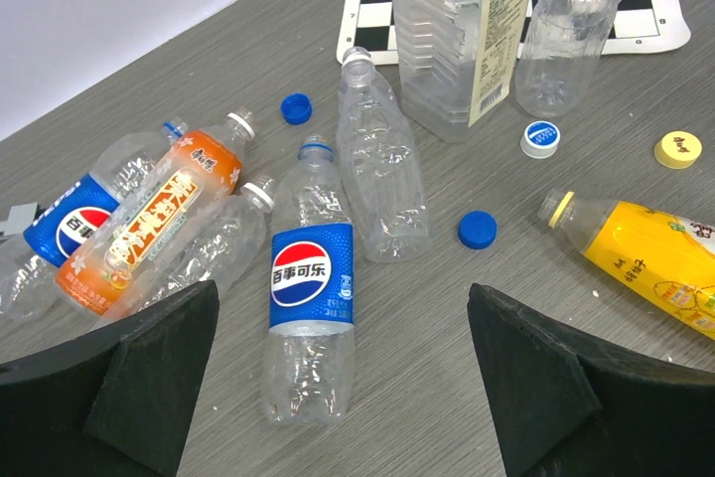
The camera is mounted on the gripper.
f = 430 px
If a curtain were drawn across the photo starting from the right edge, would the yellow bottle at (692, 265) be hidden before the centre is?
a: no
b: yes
b: yes
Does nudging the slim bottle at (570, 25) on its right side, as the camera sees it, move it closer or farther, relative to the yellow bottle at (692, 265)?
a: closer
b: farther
b: farther
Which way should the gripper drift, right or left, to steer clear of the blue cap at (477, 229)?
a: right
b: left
b: left
